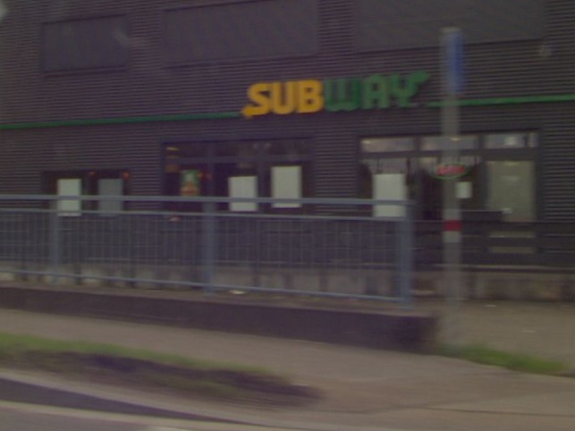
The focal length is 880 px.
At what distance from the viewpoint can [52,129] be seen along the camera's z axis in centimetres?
2065

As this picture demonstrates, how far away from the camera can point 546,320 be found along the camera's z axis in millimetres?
12309

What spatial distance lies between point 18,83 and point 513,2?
37.9 feet

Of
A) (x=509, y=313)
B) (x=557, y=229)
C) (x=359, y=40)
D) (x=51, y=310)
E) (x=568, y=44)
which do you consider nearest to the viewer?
(x=51, y=310)

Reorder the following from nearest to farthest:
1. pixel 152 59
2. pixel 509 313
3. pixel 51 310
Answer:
pixel 51 310, pixel 509 313, pixel 152 59

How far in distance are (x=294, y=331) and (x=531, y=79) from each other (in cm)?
1015

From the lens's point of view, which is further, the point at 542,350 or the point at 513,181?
the point at 513,181

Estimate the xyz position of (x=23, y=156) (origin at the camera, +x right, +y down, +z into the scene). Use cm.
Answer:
(-645, -140, 2094)

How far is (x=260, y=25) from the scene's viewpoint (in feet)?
62.0

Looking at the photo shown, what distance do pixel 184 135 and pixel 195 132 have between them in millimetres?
255

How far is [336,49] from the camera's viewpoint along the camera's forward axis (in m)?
18.4

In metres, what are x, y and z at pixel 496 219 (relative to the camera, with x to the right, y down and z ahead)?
(3.32, 0.05, 14.42)

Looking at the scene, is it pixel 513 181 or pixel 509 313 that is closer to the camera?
pixel 509 313

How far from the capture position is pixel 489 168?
17448 millimetres

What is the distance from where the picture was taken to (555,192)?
17.0m

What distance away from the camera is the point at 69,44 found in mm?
20503

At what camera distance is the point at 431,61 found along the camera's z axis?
17719 mm

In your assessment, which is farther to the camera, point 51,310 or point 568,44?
point 568,44

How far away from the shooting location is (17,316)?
9.68 m

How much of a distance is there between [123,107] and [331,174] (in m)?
5.17

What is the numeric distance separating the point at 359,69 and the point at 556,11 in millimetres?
3878

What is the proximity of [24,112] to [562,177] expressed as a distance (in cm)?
1234

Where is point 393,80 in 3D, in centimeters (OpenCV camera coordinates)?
(208, -263, 1781)
